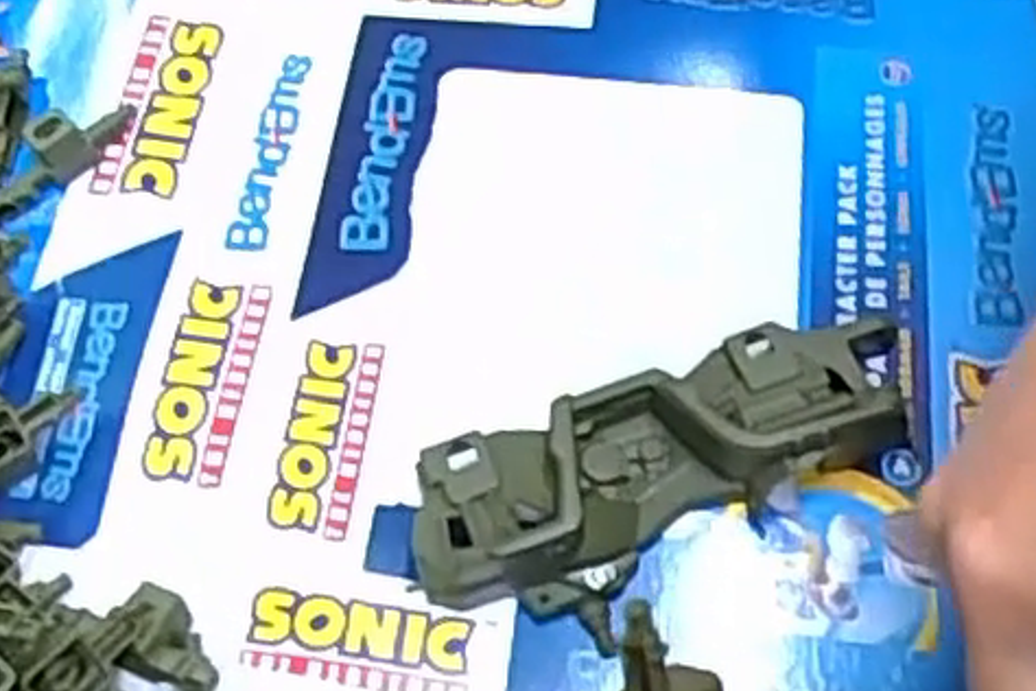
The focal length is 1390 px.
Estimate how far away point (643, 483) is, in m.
0.464
